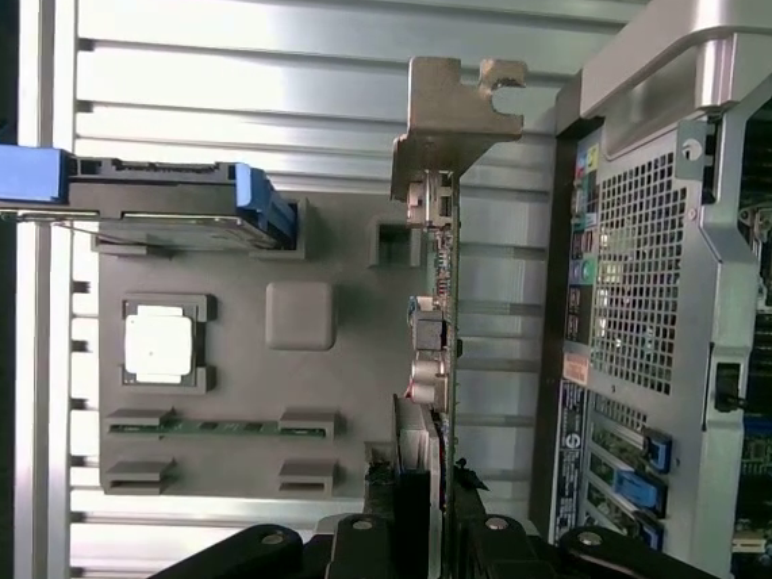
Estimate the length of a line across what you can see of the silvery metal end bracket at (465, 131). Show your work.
Physical size ≈ 2.4 cm
Opposite edges: (407, 128), (521, 134)
Size in pixels = √((521 - 407)² + (134 - 128)²) = 114 px
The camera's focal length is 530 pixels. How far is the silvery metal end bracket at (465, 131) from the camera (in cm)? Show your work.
Depth = focal length × physical size / size in pixels = 530 × 2.4 / 114 = 11.2 cm
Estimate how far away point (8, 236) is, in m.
1.157
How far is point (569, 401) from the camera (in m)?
0.362
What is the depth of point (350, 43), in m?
0.357
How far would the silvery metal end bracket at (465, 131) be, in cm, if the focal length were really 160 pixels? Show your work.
Depth = focal length × physical size / size in pixels = 160 × 2.4 / 114 = 3.4 cm
